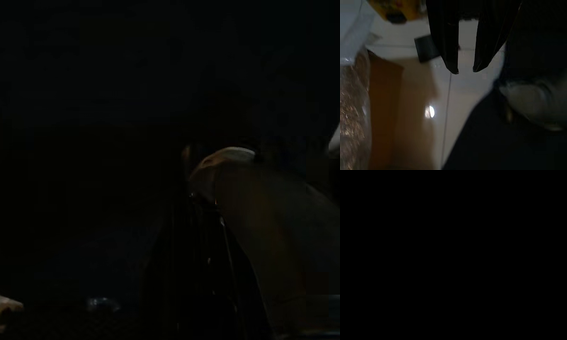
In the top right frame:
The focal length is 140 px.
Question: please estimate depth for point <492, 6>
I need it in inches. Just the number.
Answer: 2.6

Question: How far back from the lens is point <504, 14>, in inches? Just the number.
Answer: 2.6

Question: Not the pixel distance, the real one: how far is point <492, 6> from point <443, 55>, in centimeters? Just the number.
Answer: 3.8

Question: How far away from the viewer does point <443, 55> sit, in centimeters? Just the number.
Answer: 8.9

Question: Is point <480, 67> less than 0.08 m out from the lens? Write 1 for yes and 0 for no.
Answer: 0

